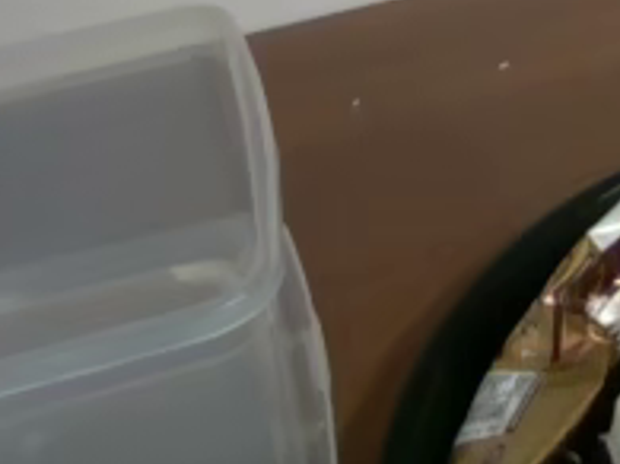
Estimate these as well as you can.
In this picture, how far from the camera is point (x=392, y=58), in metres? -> 0.553 metres.
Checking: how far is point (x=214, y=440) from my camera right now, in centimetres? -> 25.3 centimetres.
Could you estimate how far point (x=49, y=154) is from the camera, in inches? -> 15.8 inches.
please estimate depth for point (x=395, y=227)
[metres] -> 0.427 metres.
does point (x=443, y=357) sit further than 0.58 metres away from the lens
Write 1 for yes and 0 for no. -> 0
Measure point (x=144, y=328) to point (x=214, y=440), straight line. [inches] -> 1.4 inches.
